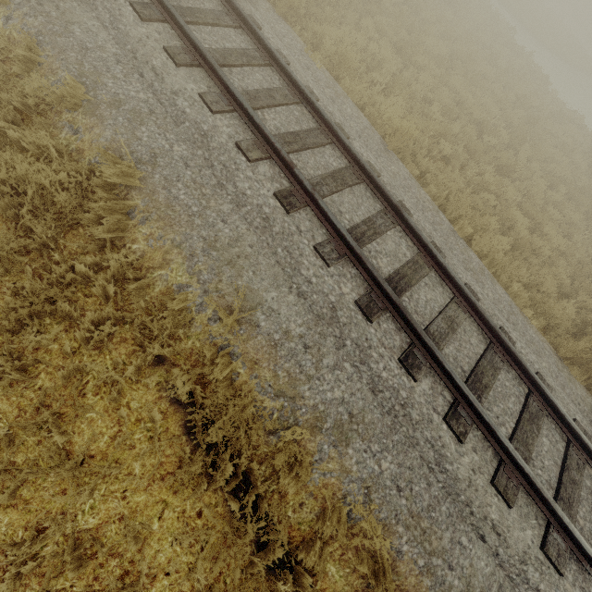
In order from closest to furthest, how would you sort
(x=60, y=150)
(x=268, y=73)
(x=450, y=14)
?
(x=60, y=150), (x=268, y=73), (x=450, y=14)

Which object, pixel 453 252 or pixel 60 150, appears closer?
pixel 60 150

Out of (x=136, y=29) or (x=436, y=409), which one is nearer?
(x=436, y=409)

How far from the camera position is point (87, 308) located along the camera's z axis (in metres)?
3.43

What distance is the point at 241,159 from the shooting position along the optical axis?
442cm

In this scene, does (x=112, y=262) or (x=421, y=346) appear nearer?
(x=112, y=262)

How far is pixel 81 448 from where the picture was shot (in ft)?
8.80

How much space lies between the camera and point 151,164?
3.92m

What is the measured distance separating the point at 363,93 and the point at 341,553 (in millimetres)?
9524

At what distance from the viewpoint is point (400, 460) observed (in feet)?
12.1

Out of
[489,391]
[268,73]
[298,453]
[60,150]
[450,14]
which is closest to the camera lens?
[298,453]

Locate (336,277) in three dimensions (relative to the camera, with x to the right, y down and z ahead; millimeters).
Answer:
(578, -259, 4254)

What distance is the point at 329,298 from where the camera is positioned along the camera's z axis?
13.4 ft

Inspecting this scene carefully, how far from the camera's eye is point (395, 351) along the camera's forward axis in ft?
13.6

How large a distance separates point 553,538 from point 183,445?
16.3ft

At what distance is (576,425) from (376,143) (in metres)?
6.54

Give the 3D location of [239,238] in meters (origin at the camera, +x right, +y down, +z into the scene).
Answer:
(-0.77, -0.78, 4.02)

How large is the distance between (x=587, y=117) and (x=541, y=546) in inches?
1285

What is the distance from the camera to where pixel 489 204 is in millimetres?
8094

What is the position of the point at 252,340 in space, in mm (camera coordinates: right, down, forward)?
(-533, 544, 3588)

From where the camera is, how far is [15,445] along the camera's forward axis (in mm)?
2471

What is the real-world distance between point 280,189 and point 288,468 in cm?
374

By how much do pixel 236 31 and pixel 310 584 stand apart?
8.57m
